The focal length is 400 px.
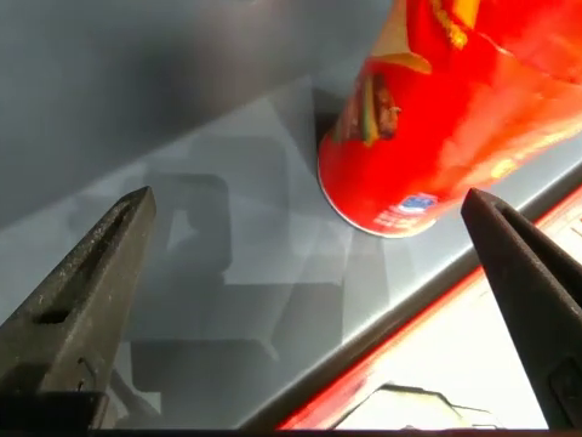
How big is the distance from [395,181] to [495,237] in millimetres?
43

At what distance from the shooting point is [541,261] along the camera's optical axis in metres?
0.096

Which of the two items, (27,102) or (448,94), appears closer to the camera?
(448,94)

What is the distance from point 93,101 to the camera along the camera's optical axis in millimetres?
182

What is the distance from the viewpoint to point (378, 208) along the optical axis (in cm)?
16.2

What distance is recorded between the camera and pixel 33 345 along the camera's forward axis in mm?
68

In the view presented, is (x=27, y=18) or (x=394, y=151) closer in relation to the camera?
(x=394, y=151)

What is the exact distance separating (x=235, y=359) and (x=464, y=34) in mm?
137

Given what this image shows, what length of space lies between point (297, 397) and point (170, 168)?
11.3 cm

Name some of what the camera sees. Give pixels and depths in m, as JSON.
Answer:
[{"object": "grey shelf deck", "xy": [34, 109], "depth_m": 0.177}]

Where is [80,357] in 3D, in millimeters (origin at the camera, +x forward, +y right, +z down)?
(75, -41, 27)

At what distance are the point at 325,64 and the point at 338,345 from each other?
0.136 metres

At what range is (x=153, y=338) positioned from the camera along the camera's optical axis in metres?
0.156

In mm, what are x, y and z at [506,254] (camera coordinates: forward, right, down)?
(102, 55, 9)

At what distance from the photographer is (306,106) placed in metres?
0.195

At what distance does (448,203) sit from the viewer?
15.1cm

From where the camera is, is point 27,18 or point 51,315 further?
point 27,18

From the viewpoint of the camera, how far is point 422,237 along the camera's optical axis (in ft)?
0.620
